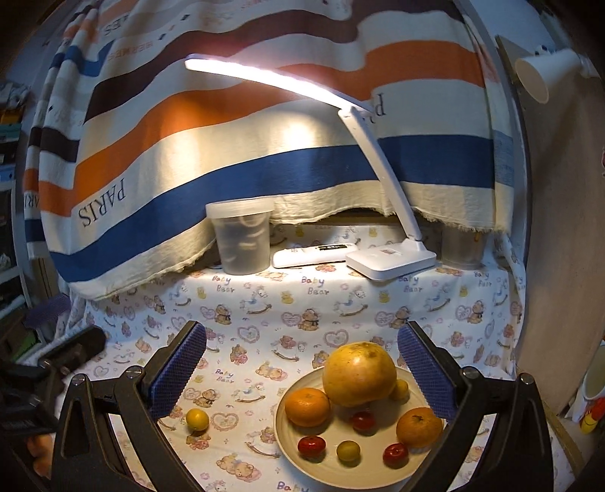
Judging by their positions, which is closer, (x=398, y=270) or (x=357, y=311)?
(x=398, y=270)

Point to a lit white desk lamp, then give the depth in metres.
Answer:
(391, 259), 0.298 metres

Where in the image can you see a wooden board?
(559, 265)

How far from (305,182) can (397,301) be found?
21.2cm

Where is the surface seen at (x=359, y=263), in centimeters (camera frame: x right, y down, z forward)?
(7.6, 1.0, 30.1)

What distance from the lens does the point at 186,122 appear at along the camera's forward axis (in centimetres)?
26.2

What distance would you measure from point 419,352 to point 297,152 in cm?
29.9

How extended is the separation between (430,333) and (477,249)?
146mm

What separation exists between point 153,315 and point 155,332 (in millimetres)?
34

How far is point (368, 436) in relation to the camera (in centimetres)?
19.1

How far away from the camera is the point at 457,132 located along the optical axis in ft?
0.663

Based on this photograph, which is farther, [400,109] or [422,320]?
[422,320]

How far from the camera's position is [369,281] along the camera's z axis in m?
0.294

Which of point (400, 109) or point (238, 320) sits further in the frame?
point (238, 320)

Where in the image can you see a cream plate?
[362, 475]

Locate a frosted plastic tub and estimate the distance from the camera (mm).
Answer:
[242, 240], 316 mm

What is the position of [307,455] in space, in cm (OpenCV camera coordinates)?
(0.5, 20.0, 16.9)

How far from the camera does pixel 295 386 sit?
0.259m

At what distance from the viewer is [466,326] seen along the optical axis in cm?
27.7

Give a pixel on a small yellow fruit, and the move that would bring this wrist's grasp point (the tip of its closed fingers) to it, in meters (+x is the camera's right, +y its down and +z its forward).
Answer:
(197, 419), offset (-0.121, 0.150, 0.068)

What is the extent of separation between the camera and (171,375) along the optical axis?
68 millimetres

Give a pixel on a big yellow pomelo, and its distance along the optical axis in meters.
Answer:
(359,373), 0.208 meters

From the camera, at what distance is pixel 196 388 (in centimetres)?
27.0
